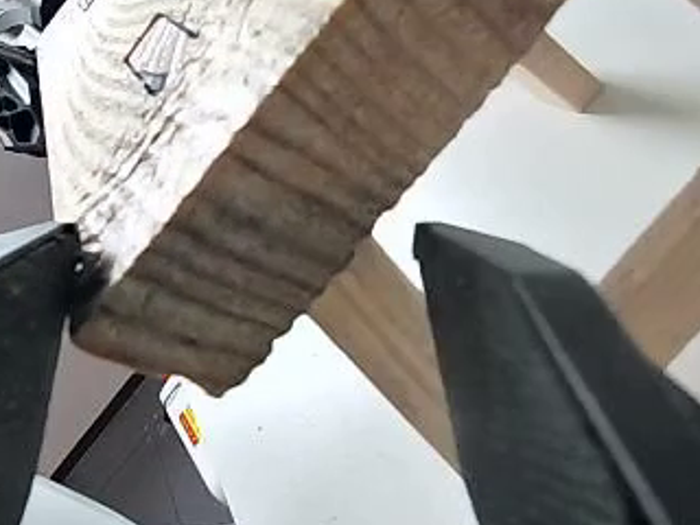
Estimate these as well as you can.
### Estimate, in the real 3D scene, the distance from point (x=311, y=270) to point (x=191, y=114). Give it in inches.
1.2 in

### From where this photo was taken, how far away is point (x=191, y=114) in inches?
3.8 in

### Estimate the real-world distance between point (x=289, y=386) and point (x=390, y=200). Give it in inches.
12.5 in

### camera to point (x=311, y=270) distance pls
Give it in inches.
3.8 in

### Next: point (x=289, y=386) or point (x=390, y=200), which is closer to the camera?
point (x=390, y=200)

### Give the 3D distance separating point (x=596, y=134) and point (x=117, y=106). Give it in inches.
10.2 in

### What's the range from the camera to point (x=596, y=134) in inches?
12.9 in

